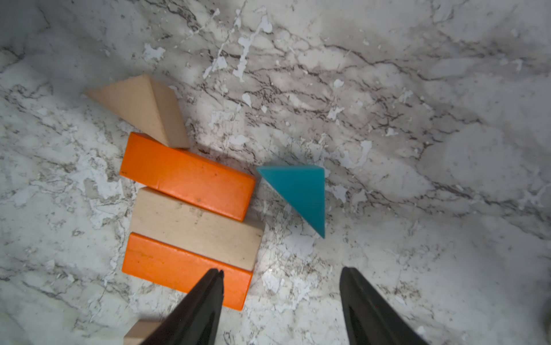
Do you know how wide the tan block near x=169, y=220 is? Give it in inches. Return JSON.
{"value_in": 1.1}

Measure longest side of the tan block near x=169, y=220. Give it in inches. Return JSON.
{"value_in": 3.5}

Distance of the small orange bar near x=155, y=261 from the lens? Give it in inches. Return JSON.
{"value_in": 5.3}

